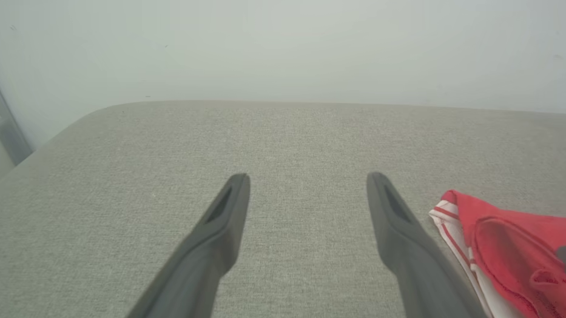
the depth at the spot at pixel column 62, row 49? 26.3 inches
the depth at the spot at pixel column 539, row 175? 12.3 inches
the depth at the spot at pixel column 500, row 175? 12.4 inches
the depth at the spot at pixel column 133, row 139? 16.1 inches
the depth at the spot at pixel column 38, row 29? 25.5 inches
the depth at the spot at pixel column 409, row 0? 22.0 inches
